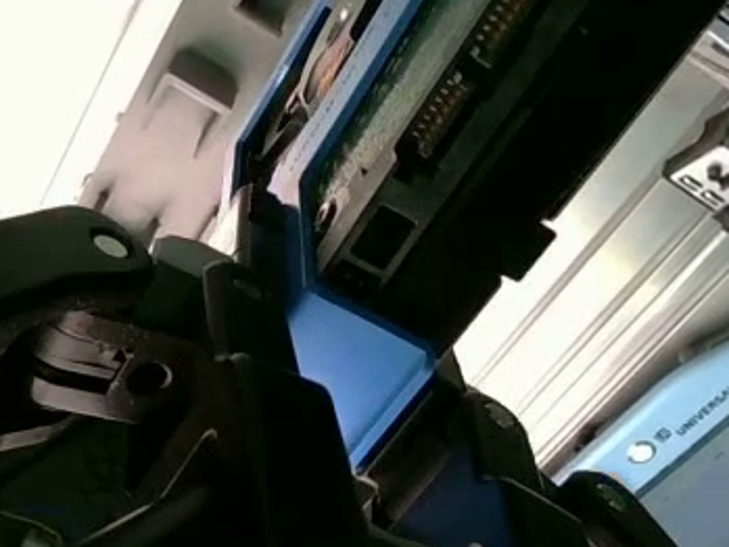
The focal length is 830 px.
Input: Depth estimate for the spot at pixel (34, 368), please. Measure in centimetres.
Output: 10.0 cm.
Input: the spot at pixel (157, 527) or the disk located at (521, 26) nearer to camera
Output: The spot at pixel (157, 527).
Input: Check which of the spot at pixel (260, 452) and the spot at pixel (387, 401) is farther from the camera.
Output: The spot at pixel (387, 401).
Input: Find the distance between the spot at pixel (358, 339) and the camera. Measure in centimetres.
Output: 12.9 cm.
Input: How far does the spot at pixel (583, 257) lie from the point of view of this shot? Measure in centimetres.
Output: 52.5 cm.
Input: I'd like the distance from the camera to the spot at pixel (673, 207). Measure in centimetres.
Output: 51.5 cm.
